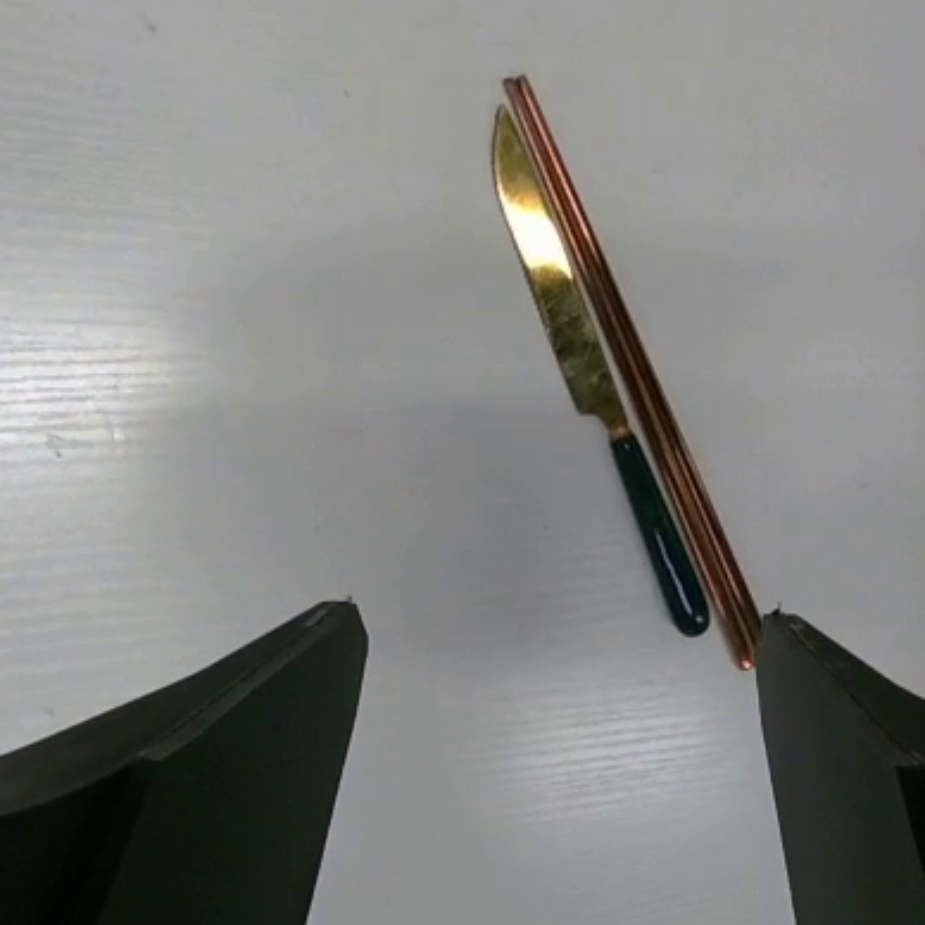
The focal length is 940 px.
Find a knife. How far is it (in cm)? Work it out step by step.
Pixel: (538, 243)
Edges: (495, 138), (693, 635)
Span in the image = sqrt((693 - 495)**2 + (635 - 138)**2) = 535 px
True span ~ 18.8 cm
Distance from the camera = focal length * true span / span in the image = 940 * 18.8 / 535 = 33.0 cm
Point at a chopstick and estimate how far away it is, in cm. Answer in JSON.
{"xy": [728, 598], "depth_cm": 36.0}
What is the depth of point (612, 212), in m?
0.32
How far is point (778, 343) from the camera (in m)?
0.35
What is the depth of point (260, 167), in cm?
28.1
